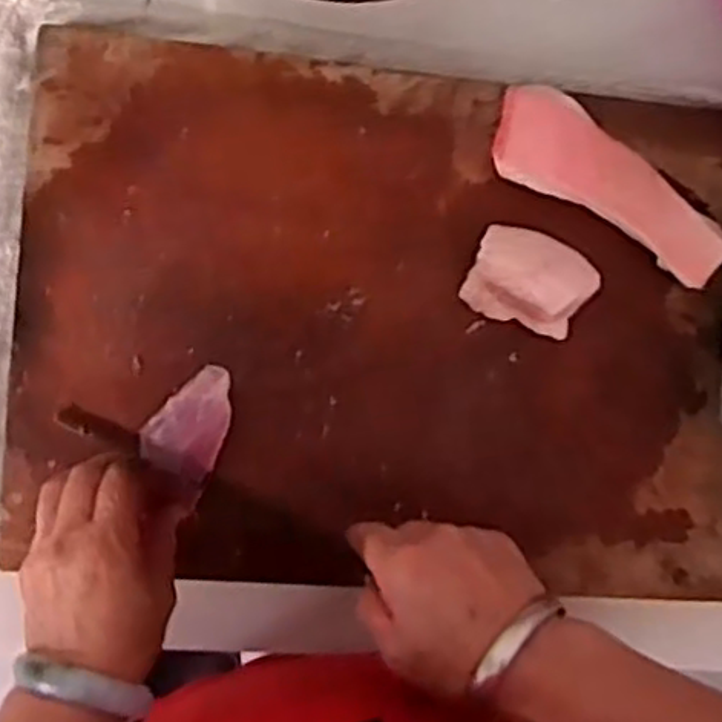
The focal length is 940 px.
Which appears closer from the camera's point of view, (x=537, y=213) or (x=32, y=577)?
(x=32, y=577)

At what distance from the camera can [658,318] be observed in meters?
0.558

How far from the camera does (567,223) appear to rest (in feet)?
1.814

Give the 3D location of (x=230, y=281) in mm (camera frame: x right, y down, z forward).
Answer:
(-73, -45, 534)

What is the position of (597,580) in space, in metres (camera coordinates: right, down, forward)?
(0.142, 0.132, 0.562)

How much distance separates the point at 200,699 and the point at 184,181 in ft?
0.918

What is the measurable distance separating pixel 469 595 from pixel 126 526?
168 millimetres

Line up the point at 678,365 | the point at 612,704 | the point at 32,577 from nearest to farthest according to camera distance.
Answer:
1. the point at 612,704
2. the point at 32,577
3. the point at 678,365

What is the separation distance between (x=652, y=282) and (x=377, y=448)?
0.191 metres

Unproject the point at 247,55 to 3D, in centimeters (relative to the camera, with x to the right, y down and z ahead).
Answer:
(-6.4, -17.3, 53.9)

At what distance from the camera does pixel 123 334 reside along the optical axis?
1.736ft

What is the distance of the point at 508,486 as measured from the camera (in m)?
0.560

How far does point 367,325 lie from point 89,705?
0.245 metres

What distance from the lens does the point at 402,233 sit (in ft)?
1.798

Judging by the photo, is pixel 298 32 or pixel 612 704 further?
pixel 298 32

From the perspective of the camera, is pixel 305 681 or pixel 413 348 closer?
pixel 305 681

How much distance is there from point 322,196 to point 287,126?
4.4 cm

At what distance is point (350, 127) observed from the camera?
21.40 inches

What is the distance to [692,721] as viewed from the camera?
0.381m

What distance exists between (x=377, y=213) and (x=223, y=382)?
0.430 ft

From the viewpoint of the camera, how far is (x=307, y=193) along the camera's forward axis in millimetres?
537

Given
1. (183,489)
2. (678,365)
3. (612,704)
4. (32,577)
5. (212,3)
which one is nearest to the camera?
(612,704)

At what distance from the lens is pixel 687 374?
1.851ft
